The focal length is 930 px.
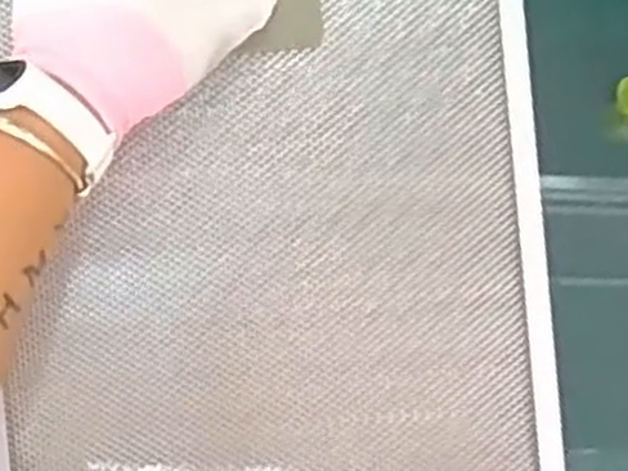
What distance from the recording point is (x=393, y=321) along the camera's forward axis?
48.0cm

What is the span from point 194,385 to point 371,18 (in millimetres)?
203

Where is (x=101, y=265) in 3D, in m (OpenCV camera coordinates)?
(-0.106, 0.015, 0.455)

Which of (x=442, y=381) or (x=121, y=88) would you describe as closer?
(x=121, y=88)

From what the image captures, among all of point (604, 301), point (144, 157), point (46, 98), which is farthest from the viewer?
point (604, 301)

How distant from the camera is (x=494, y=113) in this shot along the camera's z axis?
477 millimetres

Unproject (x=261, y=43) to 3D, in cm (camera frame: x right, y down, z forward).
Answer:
(-2.6, -9.3, 45.7)

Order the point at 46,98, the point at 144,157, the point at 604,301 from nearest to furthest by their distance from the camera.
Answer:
the point at 46,98 → the point at 144,157 → the point at 604,301

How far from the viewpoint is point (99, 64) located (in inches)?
14.94

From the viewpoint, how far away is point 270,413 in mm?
483

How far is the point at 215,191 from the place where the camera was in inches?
18.31

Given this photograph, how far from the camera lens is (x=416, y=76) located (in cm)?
47.1

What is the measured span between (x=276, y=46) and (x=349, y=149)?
0.202 ft

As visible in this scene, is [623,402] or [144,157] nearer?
[144,157]

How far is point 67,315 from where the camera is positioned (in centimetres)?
45.0

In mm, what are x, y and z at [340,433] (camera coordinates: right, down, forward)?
(12, 101, 486)

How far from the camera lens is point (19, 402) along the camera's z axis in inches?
17.44

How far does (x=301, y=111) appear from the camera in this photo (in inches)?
18.25

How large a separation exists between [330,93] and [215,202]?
77 millimetres

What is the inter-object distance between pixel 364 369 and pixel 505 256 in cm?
8.7

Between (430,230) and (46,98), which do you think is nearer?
(46,98)

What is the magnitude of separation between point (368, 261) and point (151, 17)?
16.5 centimetres

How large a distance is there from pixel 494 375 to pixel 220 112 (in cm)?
18.5
